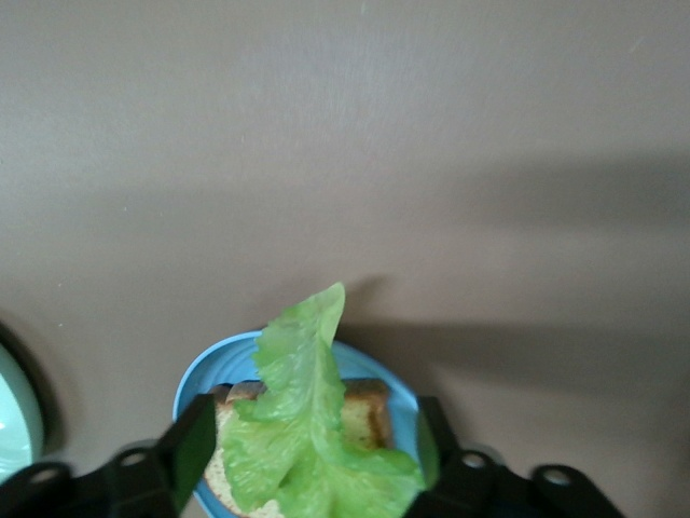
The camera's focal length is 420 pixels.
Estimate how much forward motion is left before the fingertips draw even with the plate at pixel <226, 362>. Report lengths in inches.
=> 3.9 in
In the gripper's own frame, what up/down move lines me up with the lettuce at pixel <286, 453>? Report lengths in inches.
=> down: 2.2 in
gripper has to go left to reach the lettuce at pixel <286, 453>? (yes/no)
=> yes
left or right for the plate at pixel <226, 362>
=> left
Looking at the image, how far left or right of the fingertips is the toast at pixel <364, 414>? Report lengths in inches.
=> right: 0.8 in
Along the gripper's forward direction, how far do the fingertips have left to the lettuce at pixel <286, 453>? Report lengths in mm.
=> 64 mm
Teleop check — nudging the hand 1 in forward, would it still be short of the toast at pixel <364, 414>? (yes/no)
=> yes
